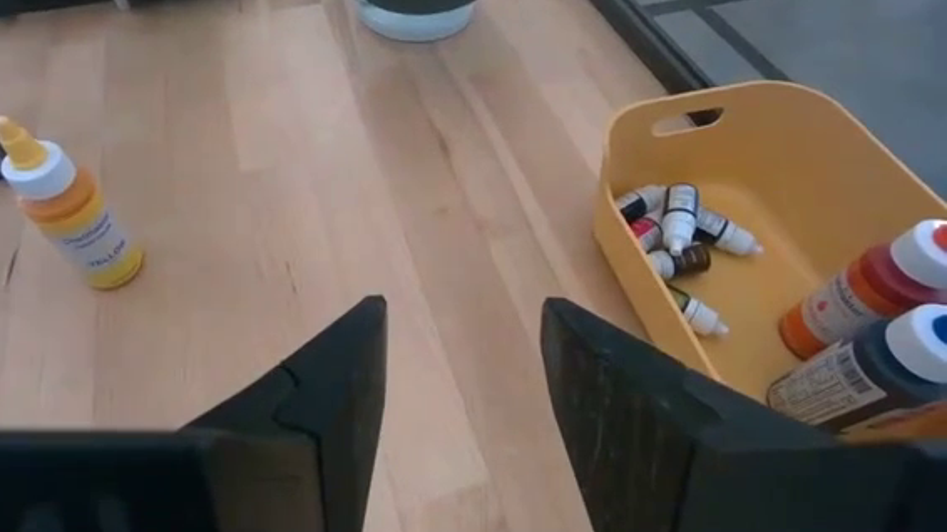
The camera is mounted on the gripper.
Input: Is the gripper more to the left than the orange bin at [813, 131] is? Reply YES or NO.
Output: YES.
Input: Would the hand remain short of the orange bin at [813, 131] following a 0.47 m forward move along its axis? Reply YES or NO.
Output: NO.
